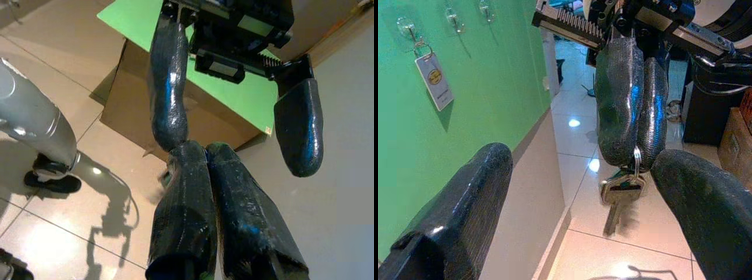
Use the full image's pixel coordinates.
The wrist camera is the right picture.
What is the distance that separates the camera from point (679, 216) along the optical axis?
3.34 inches

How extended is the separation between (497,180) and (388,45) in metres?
0.309

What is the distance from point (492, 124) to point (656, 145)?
0.435 meters

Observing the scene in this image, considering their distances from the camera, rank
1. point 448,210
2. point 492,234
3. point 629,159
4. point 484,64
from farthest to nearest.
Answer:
1. point 484,64
2. point 629,159
3. point 492,234
4. point 448,210

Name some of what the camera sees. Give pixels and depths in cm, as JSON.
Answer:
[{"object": "keys", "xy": [619, 195], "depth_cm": 11.3}]

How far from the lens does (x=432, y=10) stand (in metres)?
0.342

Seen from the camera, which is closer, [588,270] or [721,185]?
[721,185]

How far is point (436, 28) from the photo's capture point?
1.148 ft

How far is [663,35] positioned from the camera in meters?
0.127

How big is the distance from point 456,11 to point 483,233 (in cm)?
42.1

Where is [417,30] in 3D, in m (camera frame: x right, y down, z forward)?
(-0.202, -0.151, 0.322)

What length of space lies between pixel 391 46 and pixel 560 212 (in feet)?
2.696

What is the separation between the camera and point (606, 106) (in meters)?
0.112

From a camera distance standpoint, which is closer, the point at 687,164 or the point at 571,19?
the point at 687,164

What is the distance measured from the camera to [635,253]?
0.929 meters

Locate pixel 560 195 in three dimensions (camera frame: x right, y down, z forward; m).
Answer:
(-0.023, 0.217, 0.961)

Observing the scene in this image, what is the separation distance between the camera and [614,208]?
12.1 centimetres

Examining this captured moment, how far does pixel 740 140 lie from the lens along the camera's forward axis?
3.302 feet
